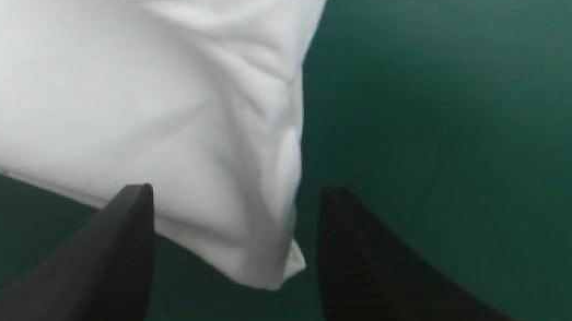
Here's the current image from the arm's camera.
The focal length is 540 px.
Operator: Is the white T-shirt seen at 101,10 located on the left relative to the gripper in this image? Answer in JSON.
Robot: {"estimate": true}
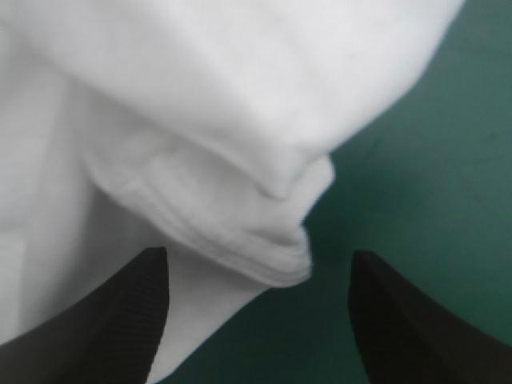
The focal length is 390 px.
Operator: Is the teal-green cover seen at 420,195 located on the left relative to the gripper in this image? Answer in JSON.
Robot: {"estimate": false}
